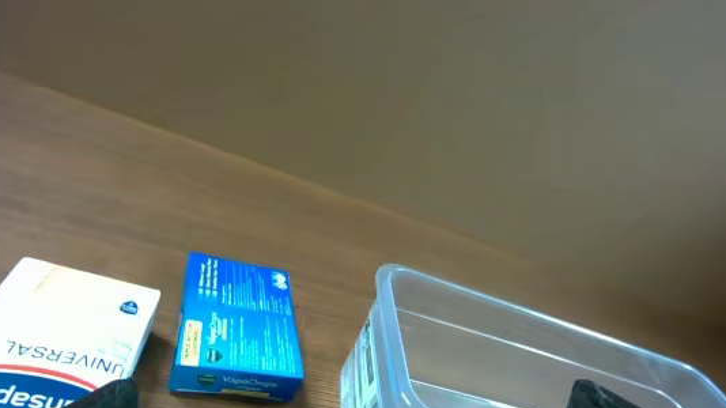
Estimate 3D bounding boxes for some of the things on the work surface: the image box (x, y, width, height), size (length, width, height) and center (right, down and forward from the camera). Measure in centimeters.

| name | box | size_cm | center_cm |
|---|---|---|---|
| blue box | [169, 252, 136, 149] | [10.6, 7.9, 3.4] | [-9.1, 8.9, 30.7] |

